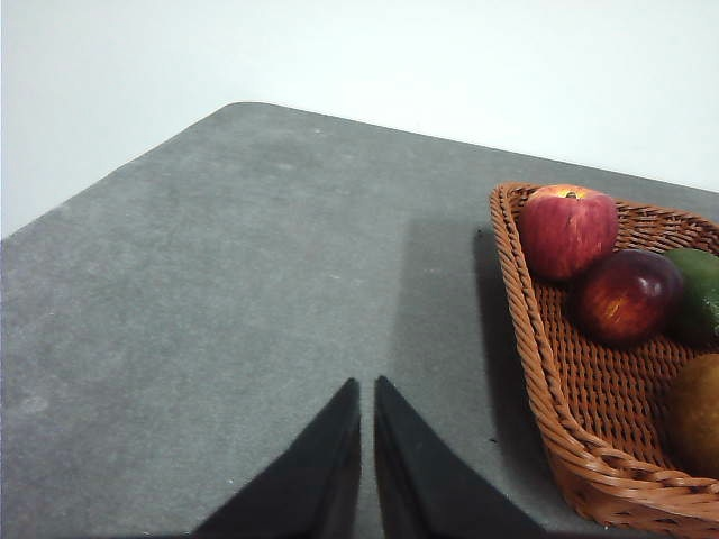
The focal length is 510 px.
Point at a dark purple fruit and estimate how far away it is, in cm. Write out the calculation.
Position in the image: (626, 295)
Endpoints: (586, 332), (671, 262)
Span in the image = √((671 - 586)² + (332 - 262)²) = 110 px
Real span ≈ 6.8 cm
Distance = focal length × real span / span in the image = 510 × 6.8 / 110 = 31.5 cm
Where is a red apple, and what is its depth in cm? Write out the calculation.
Position in the image: (567, 230)
Endpoints: (564, 184), (572, 277)
Span in the image = √((572 - 564)² + (277 - 184)²) = 93 px
Real span ≈ 7.1 cm
Distance = focal length × real span / span in the image = 510 × 7.1 / 93 = 38.9 cm
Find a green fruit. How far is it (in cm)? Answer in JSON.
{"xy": [699, 295], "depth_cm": 33.1}
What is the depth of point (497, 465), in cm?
25.7
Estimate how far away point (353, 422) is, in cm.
10.0
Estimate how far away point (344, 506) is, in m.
0.095
